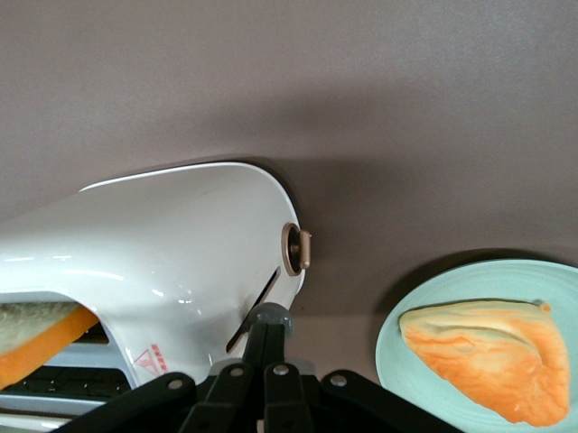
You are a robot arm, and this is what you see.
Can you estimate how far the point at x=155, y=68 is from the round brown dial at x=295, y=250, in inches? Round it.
About 7 inches.
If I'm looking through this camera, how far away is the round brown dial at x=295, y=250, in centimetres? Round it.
About 26 centimetres.
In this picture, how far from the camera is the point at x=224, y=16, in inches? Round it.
About 10 inches.
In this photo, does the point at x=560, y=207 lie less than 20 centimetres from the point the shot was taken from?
Nope.
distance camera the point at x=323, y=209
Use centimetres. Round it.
About 29 centimetres.
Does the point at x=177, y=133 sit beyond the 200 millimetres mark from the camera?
Yep.
